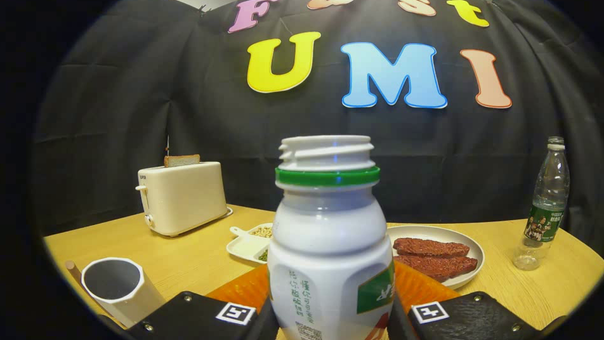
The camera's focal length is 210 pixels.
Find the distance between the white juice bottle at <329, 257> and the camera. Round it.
7 centimetres.

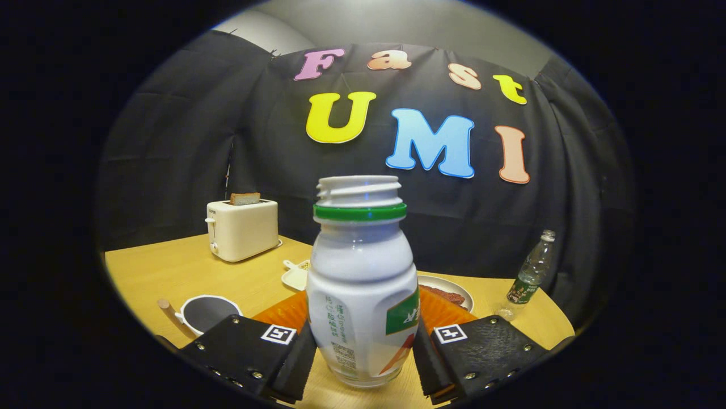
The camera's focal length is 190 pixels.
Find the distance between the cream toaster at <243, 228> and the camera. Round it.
42 centimetres.

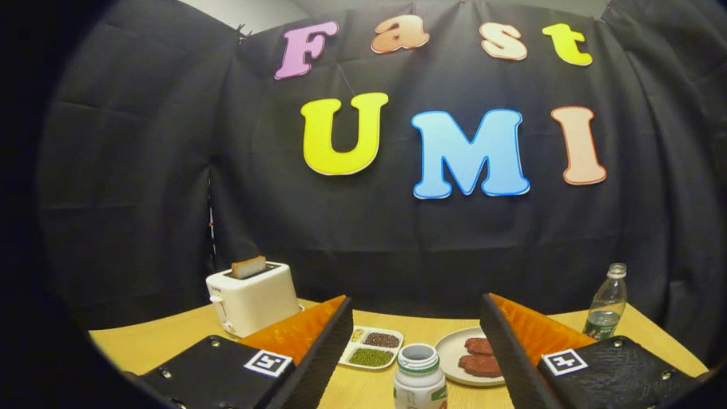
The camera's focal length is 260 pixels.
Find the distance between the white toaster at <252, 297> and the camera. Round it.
51 centimetres.

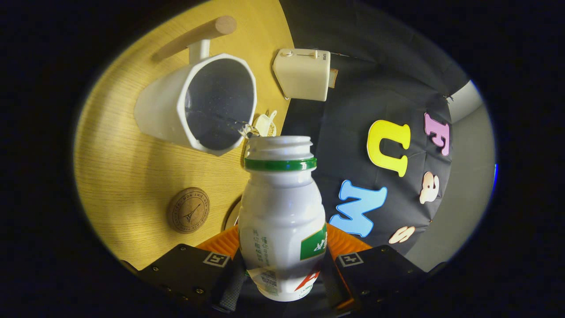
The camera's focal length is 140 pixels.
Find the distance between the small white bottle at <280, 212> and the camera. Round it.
7 centimetres.

